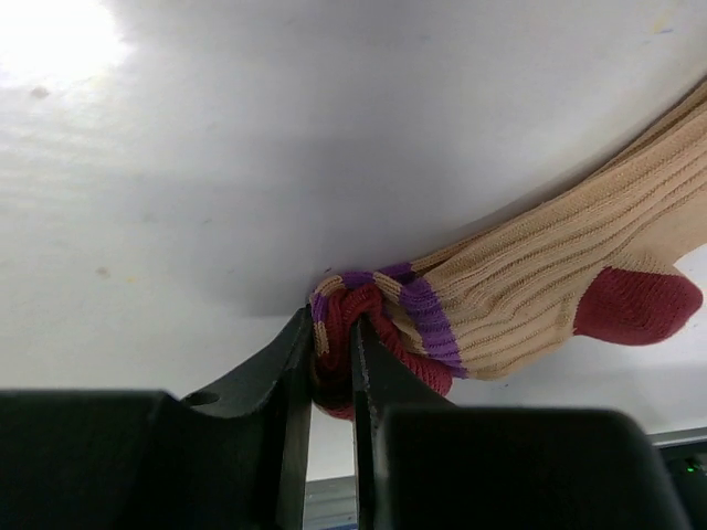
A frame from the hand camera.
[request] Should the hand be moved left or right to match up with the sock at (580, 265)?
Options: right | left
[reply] right
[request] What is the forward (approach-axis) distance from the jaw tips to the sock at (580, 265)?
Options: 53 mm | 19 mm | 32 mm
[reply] 19 mm
